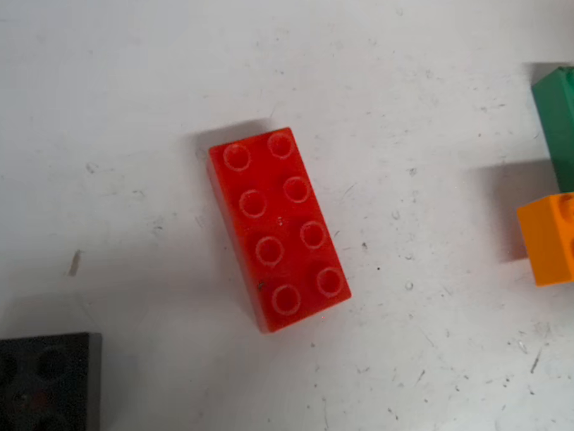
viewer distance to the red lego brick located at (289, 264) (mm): 146
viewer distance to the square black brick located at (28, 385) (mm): 118
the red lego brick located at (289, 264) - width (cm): 3.2
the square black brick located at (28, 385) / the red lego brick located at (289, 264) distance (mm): 80
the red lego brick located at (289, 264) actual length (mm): 62
